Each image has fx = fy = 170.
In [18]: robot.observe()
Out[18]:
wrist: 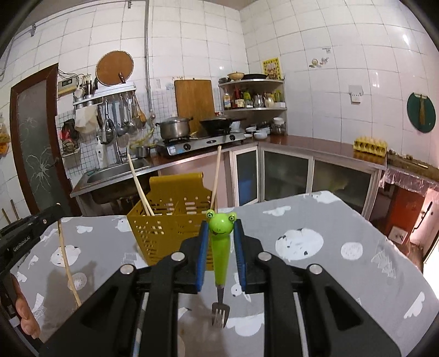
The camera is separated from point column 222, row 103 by 1.83 meters.
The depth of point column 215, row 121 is 1.40 meters.
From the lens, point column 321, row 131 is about 1.46 meters away.
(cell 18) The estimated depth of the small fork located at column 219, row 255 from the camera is 0.12 meters.
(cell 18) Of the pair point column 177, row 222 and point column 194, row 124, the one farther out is point column 194, row 124.
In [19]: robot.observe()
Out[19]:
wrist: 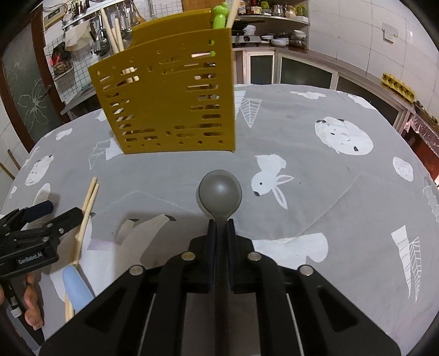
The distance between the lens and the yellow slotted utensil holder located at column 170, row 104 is 0.15 meters.
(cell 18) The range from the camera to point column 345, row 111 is 1.17 meters.
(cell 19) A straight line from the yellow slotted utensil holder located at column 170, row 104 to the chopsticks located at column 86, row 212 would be 0.15 meters long.
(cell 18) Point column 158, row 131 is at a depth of 1.49 meters.
